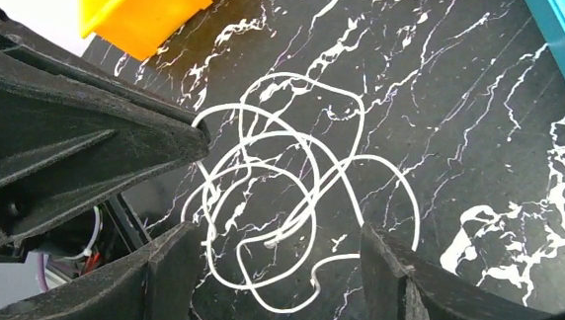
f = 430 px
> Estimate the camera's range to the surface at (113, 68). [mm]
571
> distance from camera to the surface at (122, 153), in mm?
163
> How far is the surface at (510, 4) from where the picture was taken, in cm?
29.7
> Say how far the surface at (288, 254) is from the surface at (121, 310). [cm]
25.3
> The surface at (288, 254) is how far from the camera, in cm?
33.0
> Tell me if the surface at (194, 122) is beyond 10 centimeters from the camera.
Yes
